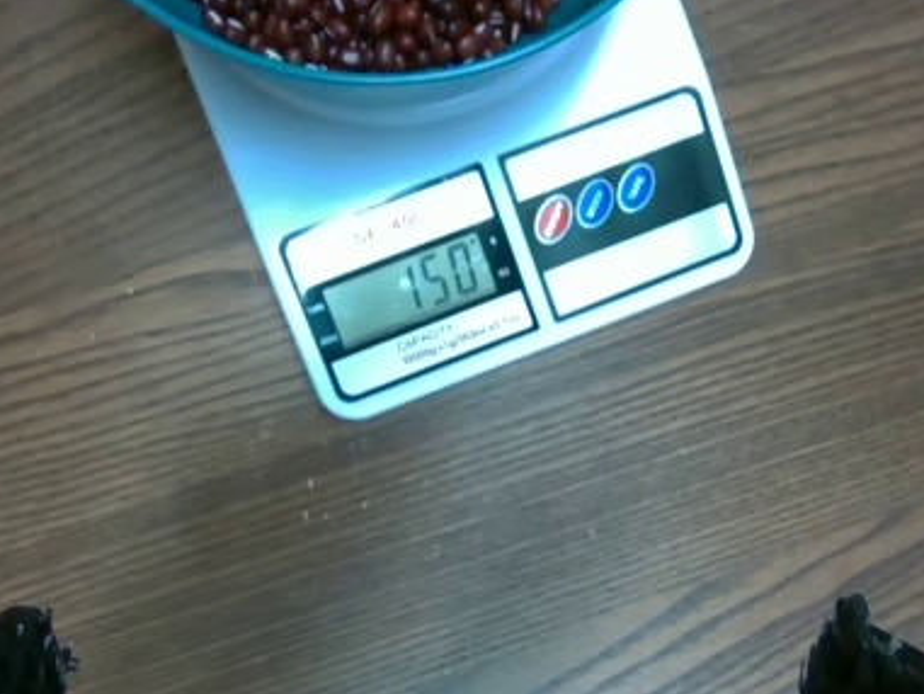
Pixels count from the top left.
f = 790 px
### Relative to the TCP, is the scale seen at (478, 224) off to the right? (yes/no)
yes

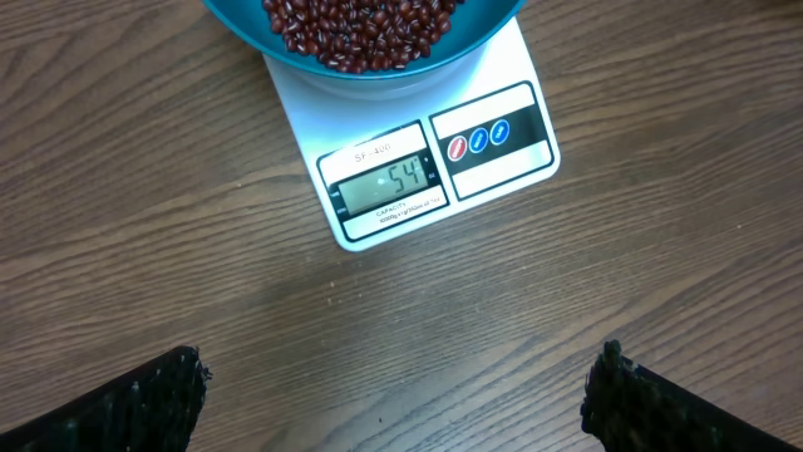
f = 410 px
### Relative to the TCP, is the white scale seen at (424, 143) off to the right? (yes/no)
yes

